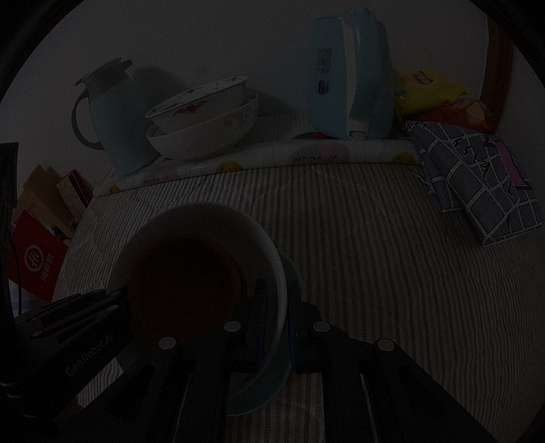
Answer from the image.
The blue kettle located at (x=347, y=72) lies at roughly 19.9 cm from the camera.
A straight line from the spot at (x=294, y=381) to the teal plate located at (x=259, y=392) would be 4.4 cm long.
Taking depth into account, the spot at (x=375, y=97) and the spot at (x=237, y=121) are 18.0 cm apart.
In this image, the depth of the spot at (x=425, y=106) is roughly 24.7 cm.
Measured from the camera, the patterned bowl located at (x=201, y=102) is 22.2 cm away.
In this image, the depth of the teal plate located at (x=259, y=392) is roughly 10.7 cm.
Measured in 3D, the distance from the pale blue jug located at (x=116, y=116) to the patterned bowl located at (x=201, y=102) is 19.5 cm.
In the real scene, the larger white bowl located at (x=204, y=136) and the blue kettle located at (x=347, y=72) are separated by 20.7 cm, point to point.
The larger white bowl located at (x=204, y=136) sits 24.6 cm from the camera.
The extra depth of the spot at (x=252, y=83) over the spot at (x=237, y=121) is 8.9 cm.
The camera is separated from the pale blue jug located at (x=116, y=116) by 24.9 cm.
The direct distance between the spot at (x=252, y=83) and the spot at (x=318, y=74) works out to 17.1 cm.
